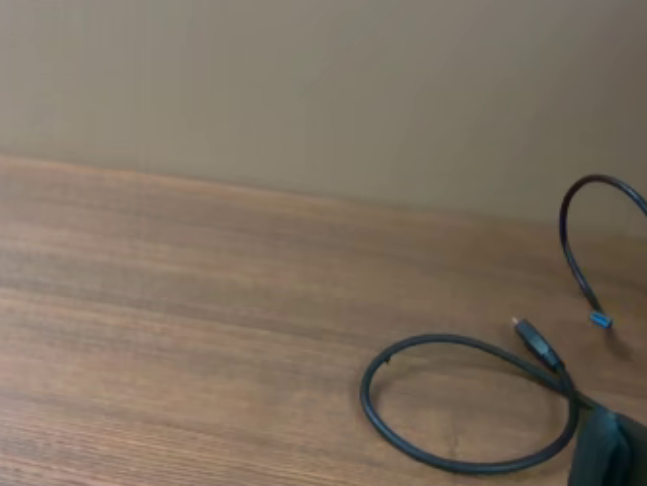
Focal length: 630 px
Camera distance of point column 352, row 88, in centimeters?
59.1 cm

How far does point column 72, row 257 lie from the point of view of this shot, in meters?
0.481 m

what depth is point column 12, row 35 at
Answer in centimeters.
58.5 cm

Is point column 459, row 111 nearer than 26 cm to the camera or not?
No

